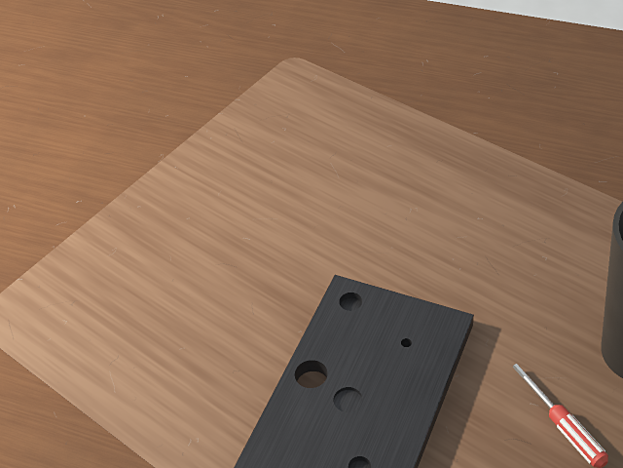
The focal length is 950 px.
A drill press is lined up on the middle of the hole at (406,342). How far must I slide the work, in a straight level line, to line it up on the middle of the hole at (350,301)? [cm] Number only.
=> 5
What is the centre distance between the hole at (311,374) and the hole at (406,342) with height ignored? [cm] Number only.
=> 6
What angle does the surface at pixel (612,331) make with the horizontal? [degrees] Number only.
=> 85
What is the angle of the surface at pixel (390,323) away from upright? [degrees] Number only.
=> 90
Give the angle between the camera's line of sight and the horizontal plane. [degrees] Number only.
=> 48
